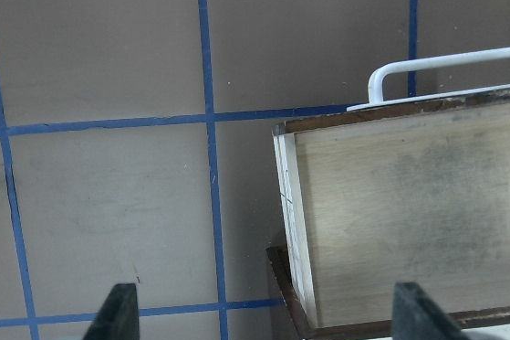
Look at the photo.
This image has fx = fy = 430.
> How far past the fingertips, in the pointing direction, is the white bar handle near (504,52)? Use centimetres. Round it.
22 cm forward.
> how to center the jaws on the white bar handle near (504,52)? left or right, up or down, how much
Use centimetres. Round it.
Slide 21 cm right and 10 cm up.
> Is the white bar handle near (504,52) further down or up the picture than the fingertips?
The white bar handle near (504,52) is further up in the picture.
